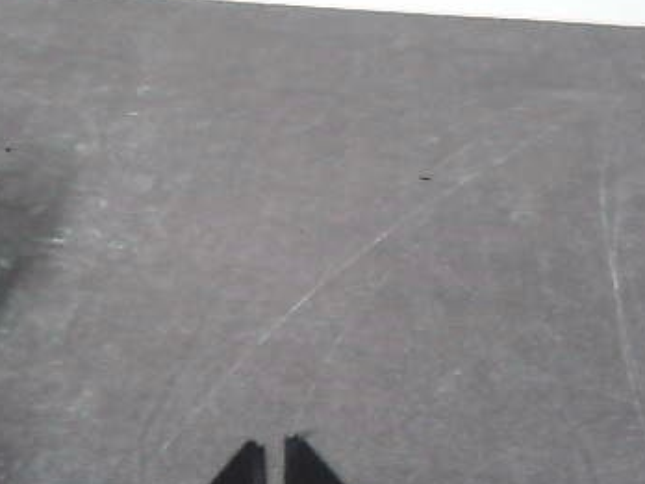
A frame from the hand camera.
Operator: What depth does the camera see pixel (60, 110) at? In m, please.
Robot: approx. 0.487 m
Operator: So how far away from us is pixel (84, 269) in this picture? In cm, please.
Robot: approx. 35.6 cm
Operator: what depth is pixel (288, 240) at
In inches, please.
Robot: approx. 15.4 in
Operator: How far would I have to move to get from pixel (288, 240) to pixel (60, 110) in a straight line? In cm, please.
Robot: approx. 18.5 cm
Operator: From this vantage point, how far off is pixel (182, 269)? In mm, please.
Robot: approx. 362 mm
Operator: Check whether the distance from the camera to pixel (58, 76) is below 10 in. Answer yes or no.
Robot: no
